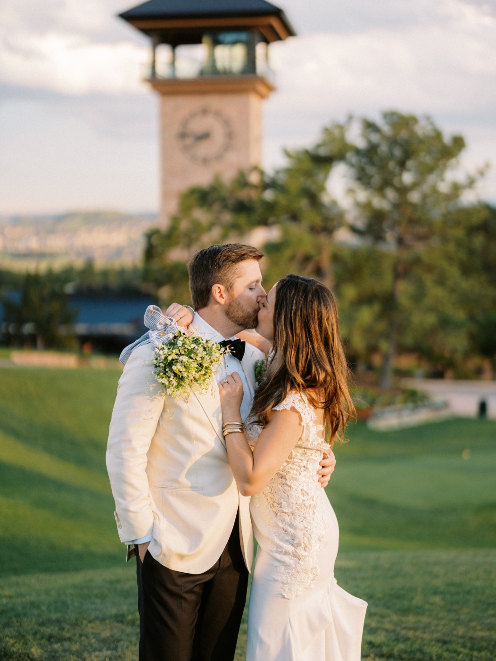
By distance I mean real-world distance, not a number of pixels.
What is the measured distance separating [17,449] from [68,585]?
21.1 feet

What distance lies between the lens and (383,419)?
81.1 feet

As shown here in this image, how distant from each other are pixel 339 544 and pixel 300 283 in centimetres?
791

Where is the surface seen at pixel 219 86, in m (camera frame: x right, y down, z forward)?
(-1.08, -9.42, 29.52)

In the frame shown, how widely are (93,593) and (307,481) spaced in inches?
135

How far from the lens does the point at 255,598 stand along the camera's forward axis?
335 cm

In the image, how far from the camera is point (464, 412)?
2842 centimetres

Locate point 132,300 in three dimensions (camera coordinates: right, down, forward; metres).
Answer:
(-6.30, -1.65, 41.89)

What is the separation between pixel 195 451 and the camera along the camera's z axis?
126 inches

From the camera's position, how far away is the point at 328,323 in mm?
3275

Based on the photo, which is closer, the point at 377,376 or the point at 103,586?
the point at 103,586

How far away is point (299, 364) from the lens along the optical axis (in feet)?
10.7

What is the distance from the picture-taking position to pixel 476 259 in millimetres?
44966

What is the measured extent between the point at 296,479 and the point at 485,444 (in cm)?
1836

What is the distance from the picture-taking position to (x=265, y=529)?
11.1ft

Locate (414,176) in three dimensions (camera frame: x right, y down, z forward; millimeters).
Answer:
(6395, -5932, 29417)

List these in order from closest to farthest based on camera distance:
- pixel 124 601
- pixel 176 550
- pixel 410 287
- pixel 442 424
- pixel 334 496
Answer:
pixel 176 550, pixel 124 601, pixel 334 496, pixel 442 424, pixel 410 287

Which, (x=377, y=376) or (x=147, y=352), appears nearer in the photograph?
(x=147, y=352)

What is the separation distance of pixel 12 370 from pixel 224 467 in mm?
13687

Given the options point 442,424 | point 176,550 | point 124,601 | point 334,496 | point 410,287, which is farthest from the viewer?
point 410,287

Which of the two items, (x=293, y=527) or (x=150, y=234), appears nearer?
(x=293, y=527)

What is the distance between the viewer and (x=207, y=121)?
1188 inches

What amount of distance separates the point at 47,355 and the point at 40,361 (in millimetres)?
797
